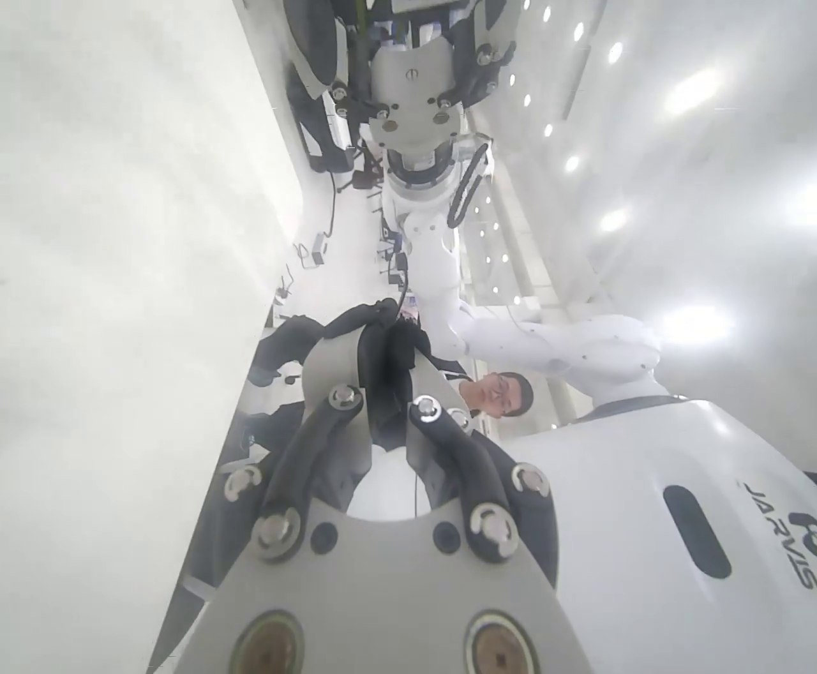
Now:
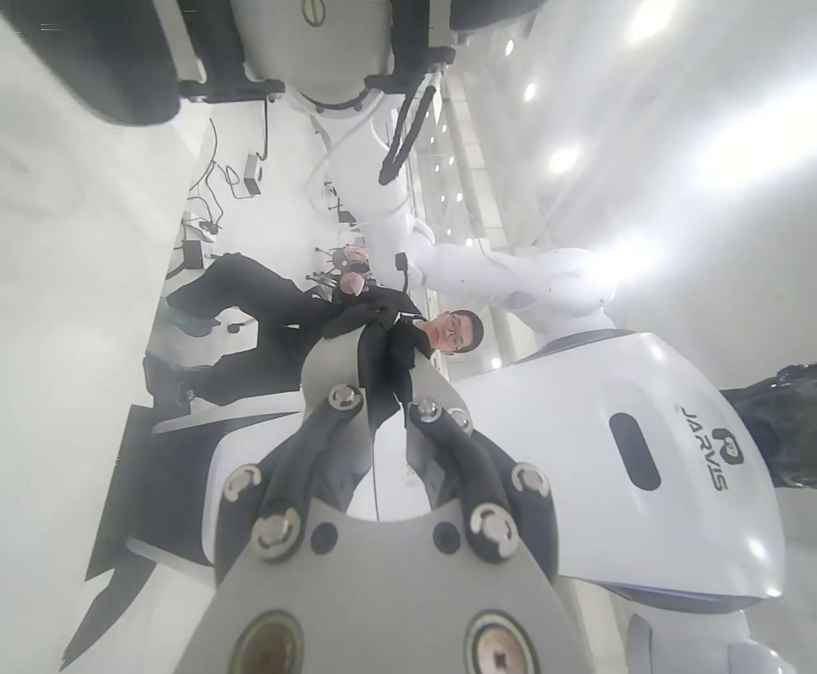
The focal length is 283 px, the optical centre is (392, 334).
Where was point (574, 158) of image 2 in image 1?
[623, 220]
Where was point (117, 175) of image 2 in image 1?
[241, 271]
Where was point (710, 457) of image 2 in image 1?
[789, 545]
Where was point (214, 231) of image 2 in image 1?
[284, 295]
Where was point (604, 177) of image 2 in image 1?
[662, 234]
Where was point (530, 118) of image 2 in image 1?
[574, 186]
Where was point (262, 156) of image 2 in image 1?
[327, 234]
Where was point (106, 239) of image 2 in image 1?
[229, 315]
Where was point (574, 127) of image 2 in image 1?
[621, 191]
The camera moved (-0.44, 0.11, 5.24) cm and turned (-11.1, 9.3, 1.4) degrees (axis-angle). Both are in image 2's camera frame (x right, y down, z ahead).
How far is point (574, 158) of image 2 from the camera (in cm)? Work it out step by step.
In image 1: (623, 220)
Lens distortion: small
Corrected for the turn = (623, 220) rotated by (11.1, -9.3, -1.4) degrees = (569, 163)
Parallax in x = 569 − 574 = -5 px, too small to triangulate
Estimated depth ≈ 435.0 cm
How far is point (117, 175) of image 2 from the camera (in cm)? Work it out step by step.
In image 1: (241, 271)
Lens distortion: small
Corrected for the turn = (241, 271) rotated by (11.1, -9.3, -1.4) degrees = (159, 204)
Parallax in x = 159 − 117 = 42 px
Pixels from centre = 159 − 392 = -233 px
Depth = (focal length × move right − pixels from centre × move ahead) ÷ parallax = (283 × (-0.44) − (-233) × 5.24) ÷ 42 = (-124.52 − (-1220.92)) ÷ 42 = 1096.4 ÷ 42 = 26.1 cm
